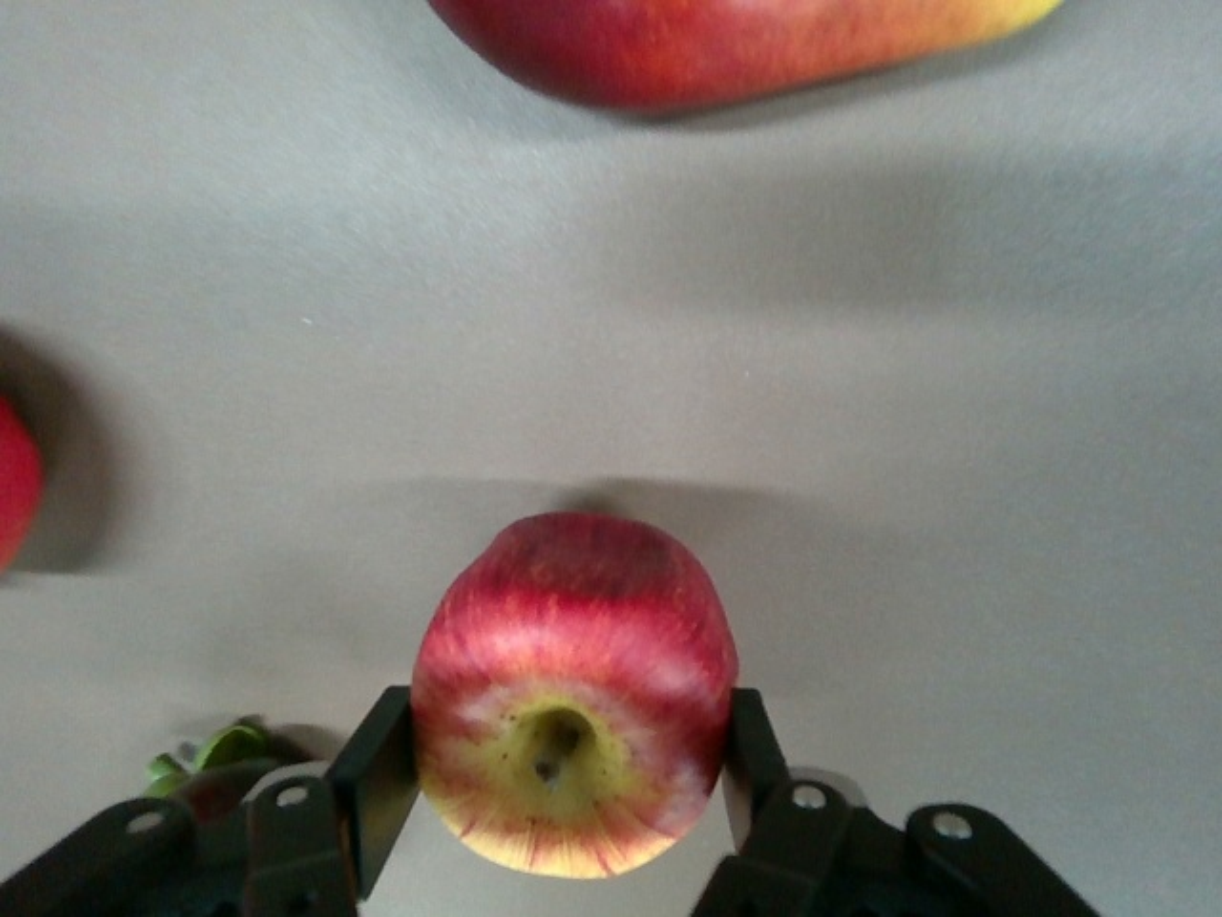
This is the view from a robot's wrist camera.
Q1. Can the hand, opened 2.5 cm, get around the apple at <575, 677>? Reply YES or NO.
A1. NO

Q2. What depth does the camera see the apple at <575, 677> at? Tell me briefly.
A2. Measured from the camera, the apple at <575, 677> is 13.5 cm away.

